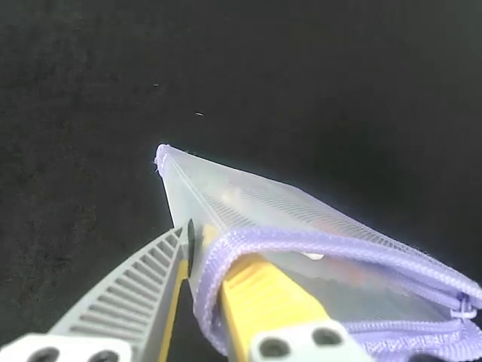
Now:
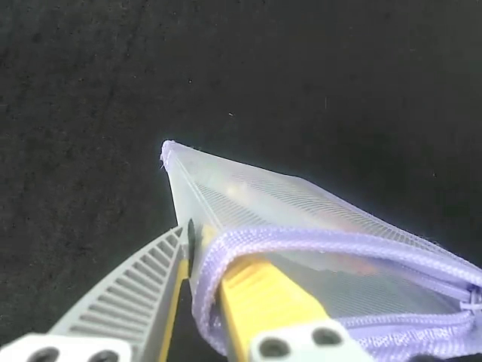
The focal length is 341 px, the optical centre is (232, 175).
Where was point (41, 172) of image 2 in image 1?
[12, 187]
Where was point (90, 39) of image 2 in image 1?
[50, 51]
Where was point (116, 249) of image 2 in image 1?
[95, 256]
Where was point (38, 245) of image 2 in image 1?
[16, 259]
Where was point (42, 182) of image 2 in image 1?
[14, 196]
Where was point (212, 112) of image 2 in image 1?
[179, 113]
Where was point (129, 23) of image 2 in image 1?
[88, 32]
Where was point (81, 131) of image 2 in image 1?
[49, 143]
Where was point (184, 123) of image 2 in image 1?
[152, 126]
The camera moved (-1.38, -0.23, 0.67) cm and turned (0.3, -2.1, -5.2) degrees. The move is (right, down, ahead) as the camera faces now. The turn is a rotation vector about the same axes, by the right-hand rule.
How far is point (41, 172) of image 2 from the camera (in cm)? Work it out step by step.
Same point in image 1: (12, 187)
Lens distortion: small
Without the rotation = (12, 187) rotated by (-0.3, 2.1, 5.2) degrees = (29, 170)
Parallax in x = 29 − 41 = -12 px
Pixels from centre = 29 − 232 = -203 px
Depth = (focal length × move right − pixels from centre × move ahead) ÷ parallax = (341 × (-1.38) − (-203) × 0.67) ÷ (-12) = (-470.58 − (-136.01)) ÷ (-12) = -334.57 ÷ (-12) = 27.9 cm
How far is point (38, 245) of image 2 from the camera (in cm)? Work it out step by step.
Same point in image 1: (16, 259)
Lens distortion: small
Without the rotation = (16, 259) rotated by (-0.3, 2.1, 5.2) degrees = (26, 240)
Parallax in x = 26 − 38 = -12 px
Pixels from centre = 26 − 232 = -206 px
Depth = (focal length × move right − pixels from centre × move ahead) ÷ parallax = (341 × (-1.38) − (-206) × 0.67) ÷ (-12) = (-470.58 − (-138.02)) ÷ (-12) = -332.56 ÷ (-12) = 27.7 cm
